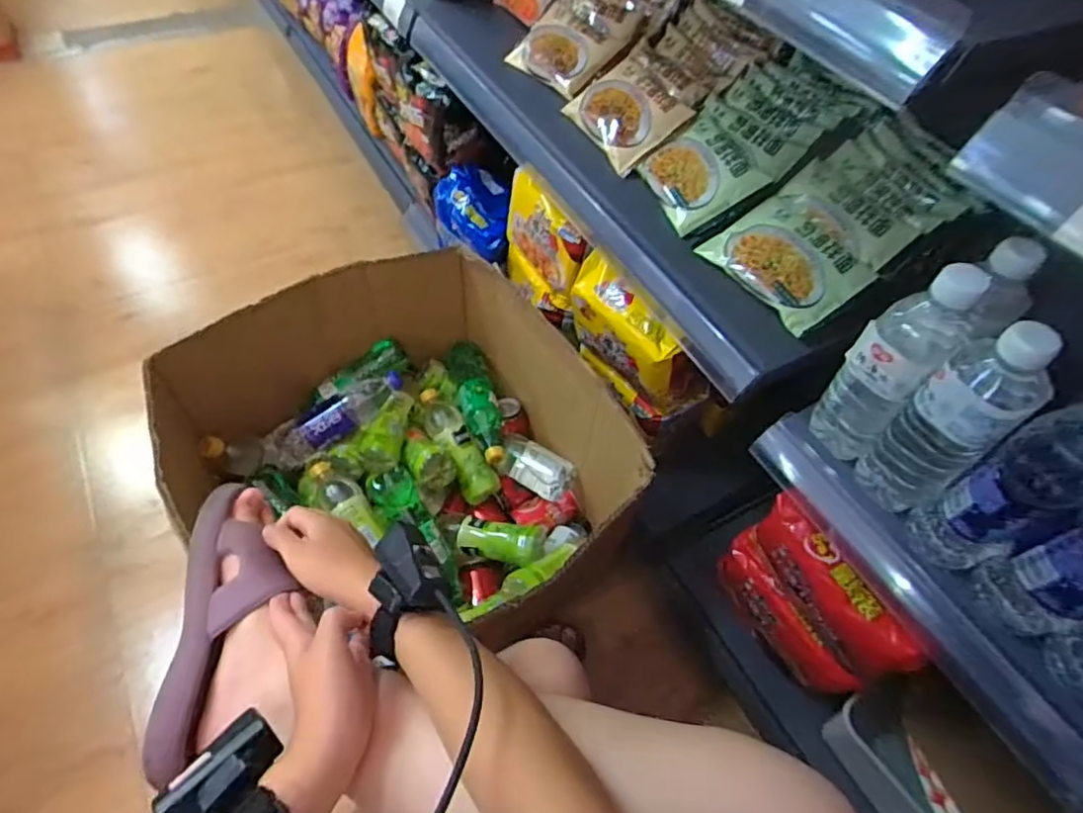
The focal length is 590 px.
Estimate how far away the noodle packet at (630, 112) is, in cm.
84.5
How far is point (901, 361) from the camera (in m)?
0.49
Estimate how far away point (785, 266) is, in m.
0.68
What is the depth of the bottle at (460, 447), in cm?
99.6
